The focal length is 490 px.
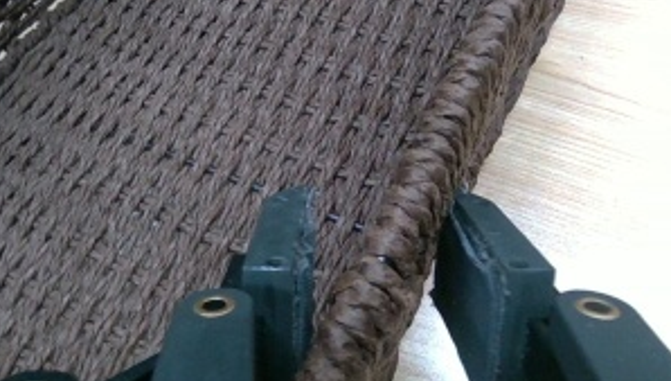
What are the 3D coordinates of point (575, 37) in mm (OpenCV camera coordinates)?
(112, -72, 229)

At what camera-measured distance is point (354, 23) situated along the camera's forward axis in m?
0.234

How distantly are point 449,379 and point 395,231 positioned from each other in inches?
4.49

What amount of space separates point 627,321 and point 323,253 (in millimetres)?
127

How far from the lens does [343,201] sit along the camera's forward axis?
0.193m

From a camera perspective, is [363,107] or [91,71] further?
[91,71]

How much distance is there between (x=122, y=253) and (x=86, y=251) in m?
0.016

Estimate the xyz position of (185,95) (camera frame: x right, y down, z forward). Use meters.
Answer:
(-0.071, -0.045, 0.231)

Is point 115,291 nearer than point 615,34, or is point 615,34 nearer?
point 115,291

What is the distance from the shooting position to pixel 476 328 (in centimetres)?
8.0

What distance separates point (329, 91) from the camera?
0.715 feet

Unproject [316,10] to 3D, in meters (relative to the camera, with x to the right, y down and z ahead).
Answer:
(-0.009, -0.089, 0.242)

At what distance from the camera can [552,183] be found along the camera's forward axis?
7.84 inches

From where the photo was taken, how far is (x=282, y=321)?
0.074 metres

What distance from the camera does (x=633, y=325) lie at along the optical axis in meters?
0.064

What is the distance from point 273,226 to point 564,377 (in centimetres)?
5.0

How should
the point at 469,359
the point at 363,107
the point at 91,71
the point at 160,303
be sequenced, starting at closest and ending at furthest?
1. the point at 469,359
2. the point at 160,303
3. the point at 363,107
4. the point at 91,71

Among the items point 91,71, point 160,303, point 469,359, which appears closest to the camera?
point 469,359

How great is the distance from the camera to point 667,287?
6.89 inches

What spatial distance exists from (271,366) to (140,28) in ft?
0.766

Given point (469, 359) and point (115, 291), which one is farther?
point (115, 291)

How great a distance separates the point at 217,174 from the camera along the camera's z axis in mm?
208

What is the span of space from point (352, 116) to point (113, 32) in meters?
0.143
